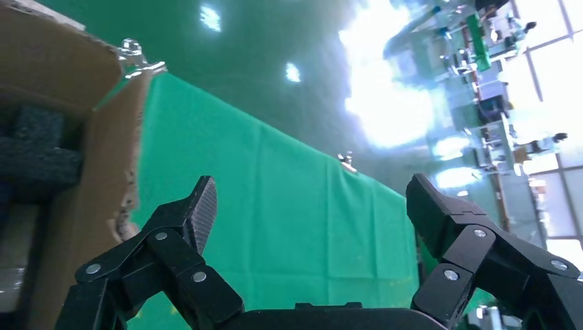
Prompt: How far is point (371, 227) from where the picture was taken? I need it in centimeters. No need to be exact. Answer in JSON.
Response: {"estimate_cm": 102}

